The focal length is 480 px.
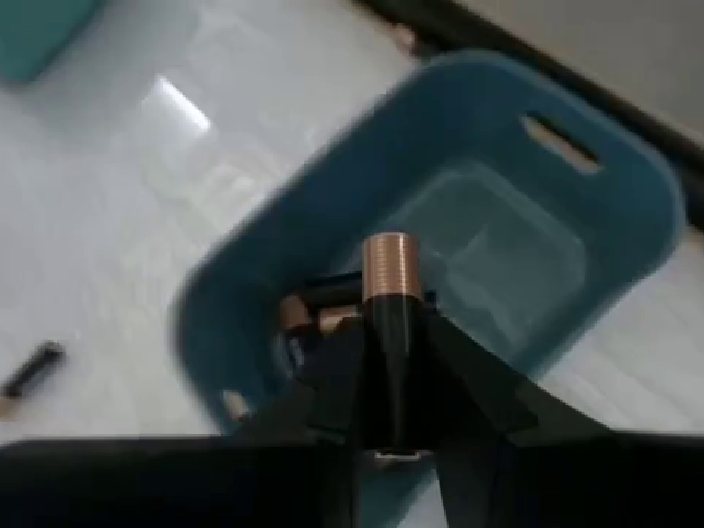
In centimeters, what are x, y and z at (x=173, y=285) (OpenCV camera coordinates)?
(-8.7, 1.0, 23.1)

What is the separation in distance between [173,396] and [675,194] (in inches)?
8.23

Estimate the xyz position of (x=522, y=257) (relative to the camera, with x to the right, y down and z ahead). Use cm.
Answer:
(7.0, -0.3, 19.3)

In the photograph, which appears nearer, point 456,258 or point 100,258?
point 456,258

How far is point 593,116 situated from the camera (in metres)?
0.158

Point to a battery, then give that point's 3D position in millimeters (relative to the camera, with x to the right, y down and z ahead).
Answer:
(392,317), at (9, 11, 101)

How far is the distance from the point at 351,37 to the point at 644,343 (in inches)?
8.02

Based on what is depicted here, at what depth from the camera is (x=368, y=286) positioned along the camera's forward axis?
0.113 m

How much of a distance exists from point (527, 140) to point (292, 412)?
16.3 cm

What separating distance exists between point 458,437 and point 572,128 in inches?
5.25

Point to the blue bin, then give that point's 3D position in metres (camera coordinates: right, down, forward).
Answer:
[616, 191], at (0.096, -0.026, 0.170)

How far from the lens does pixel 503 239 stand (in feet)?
0.645

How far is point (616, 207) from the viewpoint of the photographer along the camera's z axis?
174 millimetres

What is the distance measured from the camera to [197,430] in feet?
0.672

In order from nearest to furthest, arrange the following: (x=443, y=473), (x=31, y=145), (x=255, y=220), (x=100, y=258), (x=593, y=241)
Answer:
(x=443, y=473)
(x=255, y=220)
(x=593, y=241)
(x=100, y=258)
(x=31, y=145)

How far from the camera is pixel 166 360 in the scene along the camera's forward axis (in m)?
0.219

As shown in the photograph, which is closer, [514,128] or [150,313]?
[514,128]

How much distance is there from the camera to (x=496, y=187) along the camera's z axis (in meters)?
0.203

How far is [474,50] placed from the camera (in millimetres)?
227
